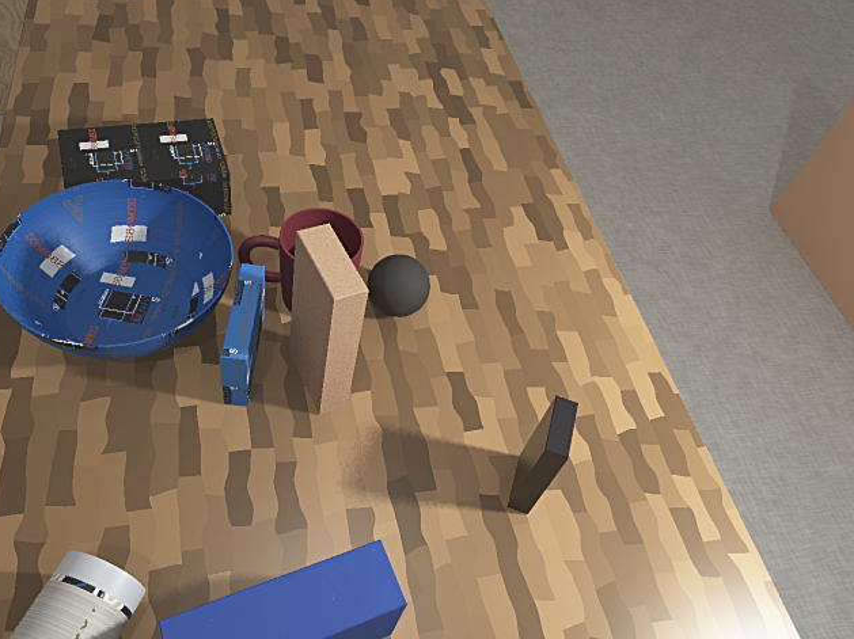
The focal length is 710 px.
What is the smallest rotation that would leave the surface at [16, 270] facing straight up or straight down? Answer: 63 degrees
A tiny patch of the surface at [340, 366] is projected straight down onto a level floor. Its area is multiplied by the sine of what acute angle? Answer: 0 degrees
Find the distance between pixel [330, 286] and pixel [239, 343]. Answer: 10.2 cm
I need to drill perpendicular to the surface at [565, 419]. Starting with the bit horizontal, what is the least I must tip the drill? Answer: 90 degrees
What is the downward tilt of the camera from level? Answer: 51 degrees
